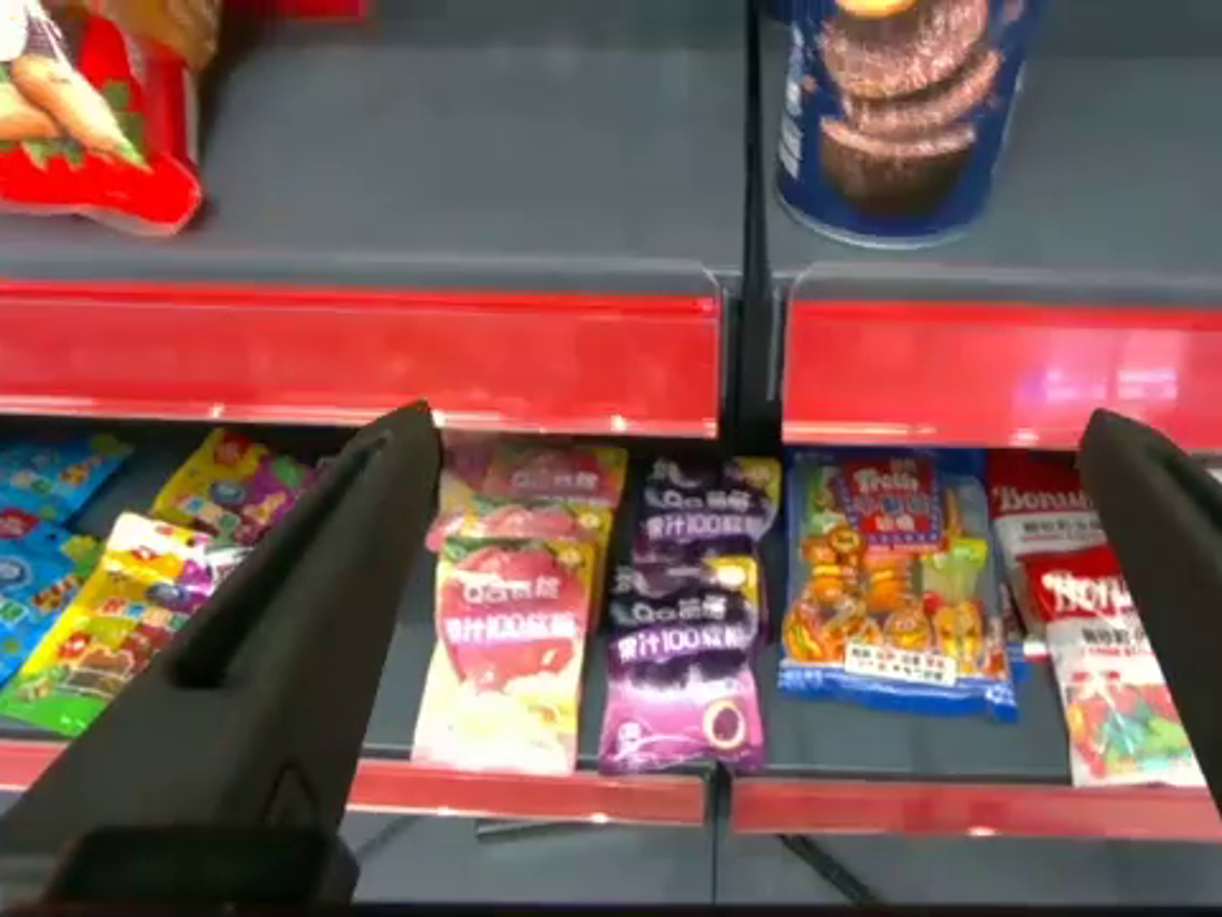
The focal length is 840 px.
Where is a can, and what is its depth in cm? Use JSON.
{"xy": [902, 64], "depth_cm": 19.9}
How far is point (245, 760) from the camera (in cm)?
7.2
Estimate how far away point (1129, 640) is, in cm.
57.1
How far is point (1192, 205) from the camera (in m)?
0.25
